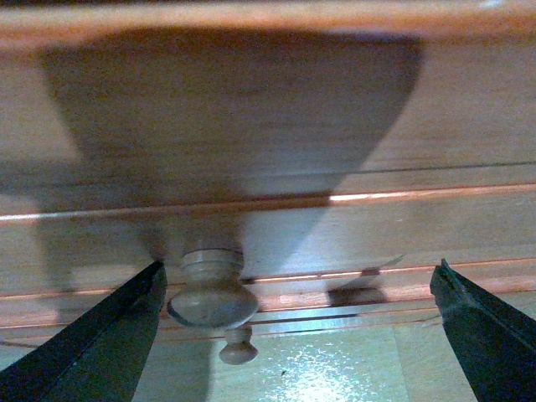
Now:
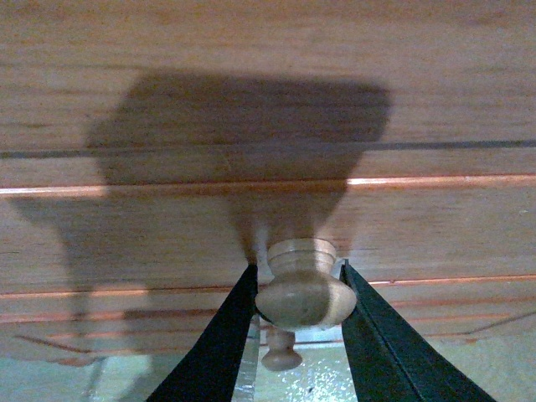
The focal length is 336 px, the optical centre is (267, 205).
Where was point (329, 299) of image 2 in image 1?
moved
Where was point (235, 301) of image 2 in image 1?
on the gripper
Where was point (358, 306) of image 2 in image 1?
on the gripper
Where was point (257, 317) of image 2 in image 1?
on the gripper
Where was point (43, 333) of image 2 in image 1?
out of view
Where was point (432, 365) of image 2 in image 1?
on the gripper
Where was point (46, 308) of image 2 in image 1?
out of view
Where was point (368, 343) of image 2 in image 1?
on the gripper
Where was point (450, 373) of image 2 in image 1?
on the gripper
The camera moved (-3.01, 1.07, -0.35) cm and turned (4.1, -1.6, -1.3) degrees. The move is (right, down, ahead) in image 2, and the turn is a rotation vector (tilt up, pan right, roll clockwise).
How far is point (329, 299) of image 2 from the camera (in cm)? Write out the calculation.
Match in image 1: it moved, so can't triangulate
Depth ≈ 7.3 cm
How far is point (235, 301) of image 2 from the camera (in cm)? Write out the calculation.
Match in image 1: it moves with the camera, so can't triangulate
Depth ≈ 7.8 cm
